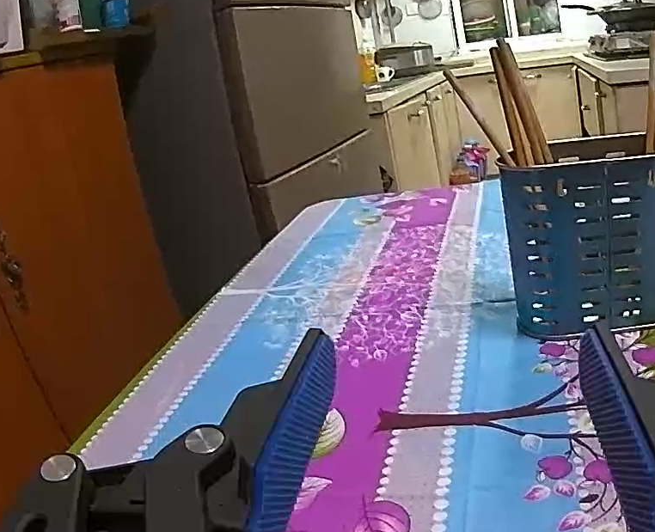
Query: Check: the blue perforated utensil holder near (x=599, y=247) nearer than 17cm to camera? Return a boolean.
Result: false
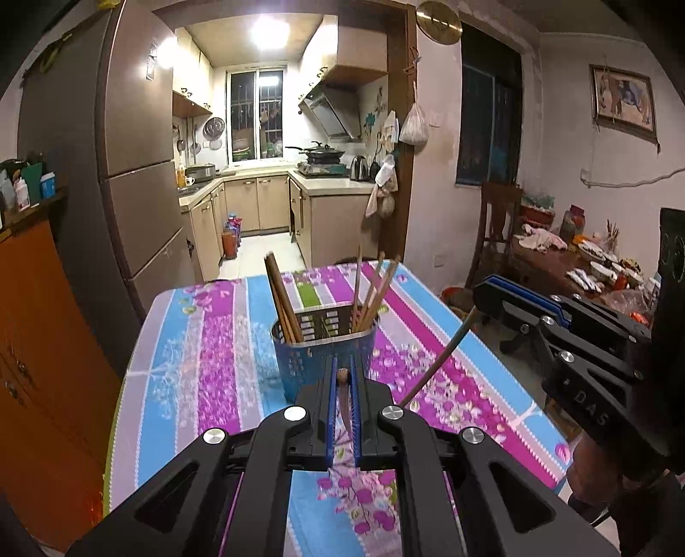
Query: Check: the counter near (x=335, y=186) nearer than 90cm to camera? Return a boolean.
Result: false
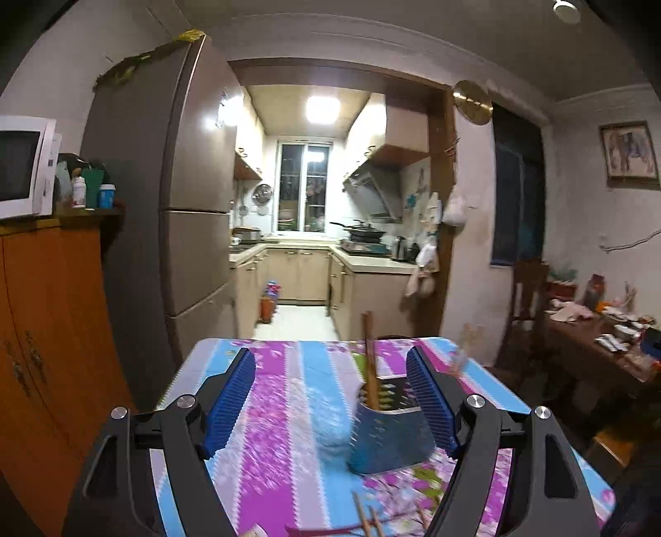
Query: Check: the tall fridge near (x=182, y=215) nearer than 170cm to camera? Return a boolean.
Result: true
